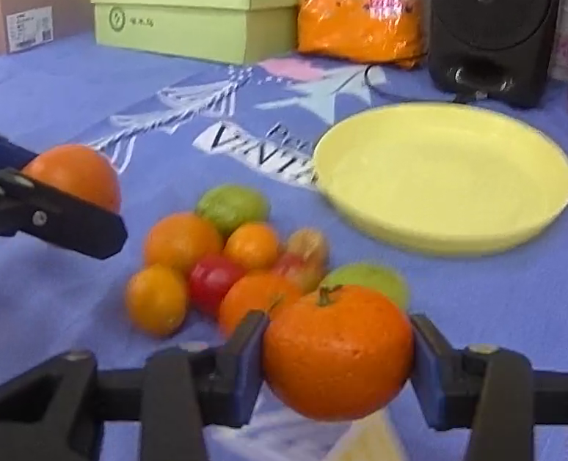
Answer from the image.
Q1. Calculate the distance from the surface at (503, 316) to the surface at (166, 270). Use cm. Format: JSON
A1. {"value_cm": 17.3}

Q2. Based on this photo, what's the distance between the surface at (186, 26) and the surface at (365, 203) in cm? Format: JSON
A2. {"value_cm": 37.8}

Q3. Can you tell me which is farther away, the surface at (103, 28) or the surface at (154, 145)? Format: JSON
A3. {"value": "surface at (103, 28)"}

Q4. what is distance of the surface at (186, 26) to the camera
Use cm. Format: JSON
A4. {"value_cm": 60.9}

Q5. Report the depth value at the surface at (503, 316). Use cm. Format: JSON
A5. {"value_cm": 26.5}

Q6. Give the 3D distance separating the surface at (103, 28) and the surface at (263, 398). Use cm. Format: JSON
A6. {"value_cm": 63.5}

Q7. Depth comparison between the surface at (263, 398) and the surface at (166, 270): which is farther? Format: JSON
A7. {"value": "surface at (166, 270)"}

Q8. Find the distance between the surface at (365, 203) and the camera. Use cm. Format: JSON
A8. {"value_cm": 35.5}

